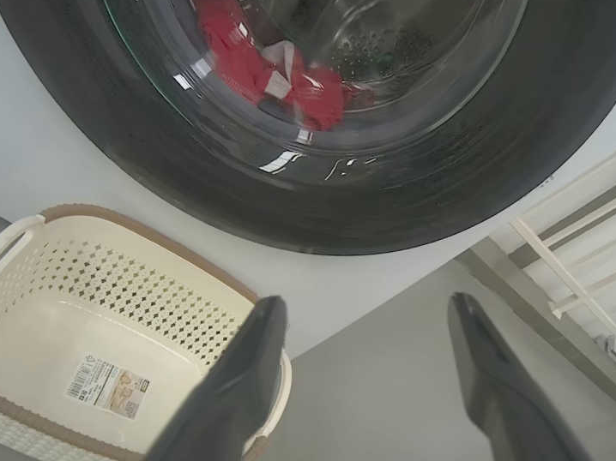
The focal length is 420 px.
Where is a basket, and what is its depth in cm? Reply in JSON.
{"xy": [96, 315], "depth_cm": 53.0}
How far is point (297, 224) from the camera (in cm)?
42.8
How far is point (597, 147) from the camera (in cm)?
41.2
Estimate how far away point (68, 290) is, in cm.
50.9
